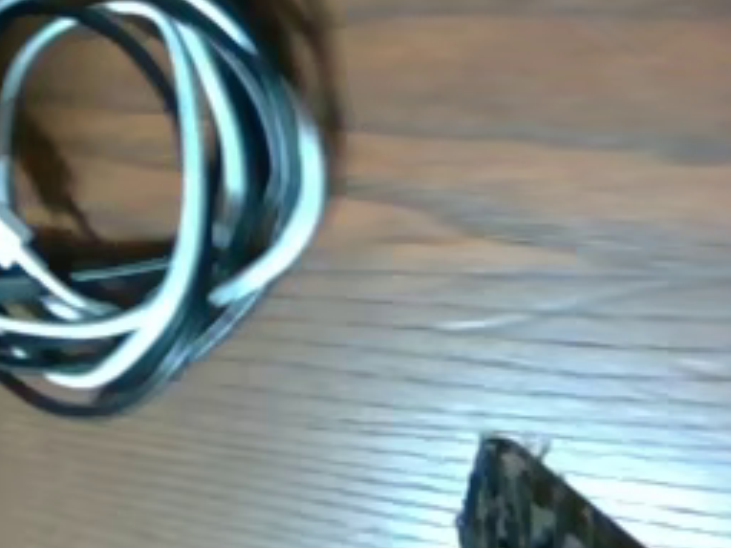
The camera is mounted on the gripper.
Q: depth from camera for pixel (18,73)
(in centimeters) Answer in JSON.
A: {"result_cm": 23.7}
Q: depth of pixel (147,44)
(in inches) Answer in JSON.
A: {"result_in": 8.7}
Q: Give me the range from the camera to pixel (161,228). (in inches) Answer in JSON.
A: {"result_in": 9.0}
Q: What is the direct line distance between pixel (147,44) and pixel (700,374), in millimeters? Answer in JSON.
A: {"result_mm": 140}
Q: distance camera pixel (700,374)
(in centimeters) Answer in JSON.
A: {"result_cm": 18.6}
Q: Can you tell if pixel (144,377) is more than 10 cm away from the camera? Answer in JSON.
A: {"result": true}
